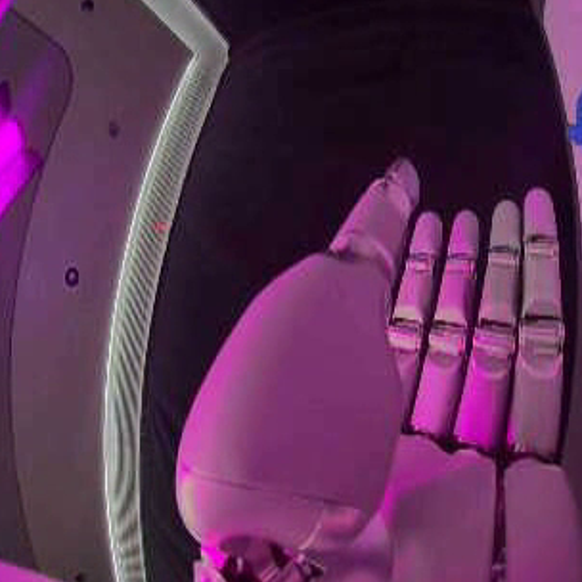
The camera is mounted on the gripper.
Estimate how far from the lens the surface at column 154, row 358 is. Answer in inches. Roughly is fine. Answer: Approx. 51 in
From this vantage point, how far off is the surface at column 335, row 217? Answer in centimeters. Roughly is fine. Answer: Approx. 74 cm
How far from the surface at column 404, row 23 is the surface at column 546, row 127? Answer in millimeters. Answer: Approx. 637 mm
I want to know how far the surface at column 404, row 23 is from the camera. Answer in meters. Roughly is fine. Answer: Approx. 0.72 m
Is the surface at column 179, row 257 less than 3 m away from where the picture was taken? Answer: Yes
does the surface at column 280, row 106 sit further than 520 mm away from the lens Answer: Yes
